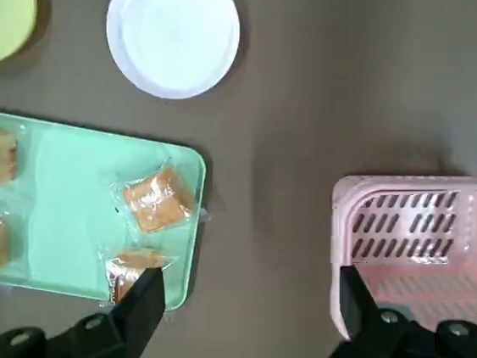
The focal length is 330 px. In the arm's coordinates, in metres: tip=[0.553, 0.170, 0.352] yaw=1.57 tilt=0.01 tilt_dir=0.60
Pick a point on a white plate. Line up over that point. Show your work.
White plate: pixel (172, 26)
Where the gripper would land: (265, 163)
Error right in the image ~ -0.131 m
Error up in the image ~ 0.198 m
Image right, in the arm's axes = (cos(yaw), sin(yaw)) = (cos(1.57), sin(1.57)) = (0.001, 1.000)
Image up, in the arm's axes = (-sin(yaw), cos(yaw)) = (-1.000, 0.001)
Move = error right * image right + error up * image up = -0.131 * (0.001, 1.000) + 0.198 * (-1.000, 0.001) = (-0.198, -0.131) m
Target = tip + move = (0.553, 0.170) + (-0.198, -0.131) = (0.355, 0.039) m
Length of the move = sqrt((-0.198)**2 + (-0.131)**2) = 0.237 m
Lined up before moving (within 0.02 m)? 0.237 >= 0.02, so no
